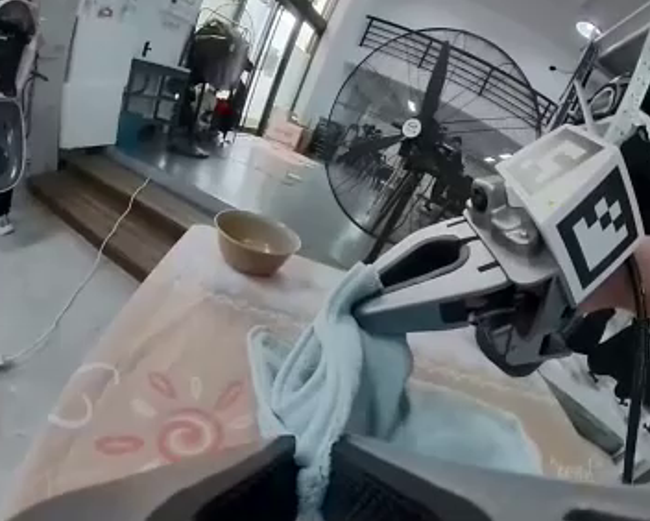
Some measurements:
which farther the surface at (124,425) or the surface at (106,130): surface at (106,130)
depth excess of the floor fan at (440,135) over the surface at (115,466) (millimeters): 804
the surface at (255,122) z-depth (millimeters): 5005
